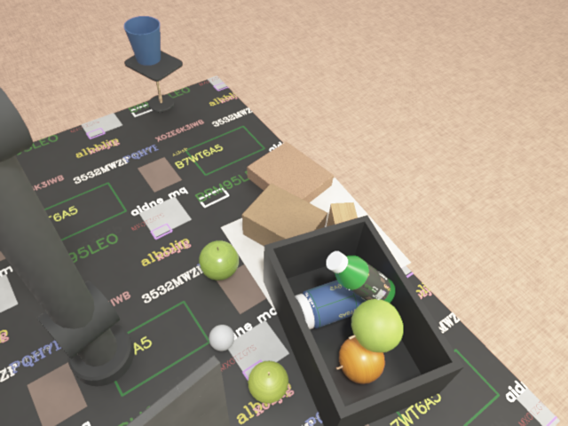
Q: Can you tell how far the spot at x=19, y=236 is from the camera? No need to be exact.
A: 47 centimetres
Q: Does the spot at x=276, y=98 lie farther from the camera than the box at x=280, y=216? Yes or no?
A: yes
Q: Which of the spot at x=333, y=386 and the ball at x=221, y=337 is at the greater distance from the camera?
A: the ball at x=221, y=337
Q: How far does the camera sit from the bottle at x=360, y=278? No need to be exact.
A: 72 centimetres
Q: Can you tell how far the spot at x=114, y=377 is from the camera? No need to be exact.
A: 75 centimetres
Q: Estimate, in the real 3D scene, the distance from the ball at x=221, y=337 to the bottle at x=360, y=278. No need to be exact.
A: 25 centimetres
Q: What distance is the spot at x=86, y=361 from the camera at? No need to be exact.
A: 73 centimetres
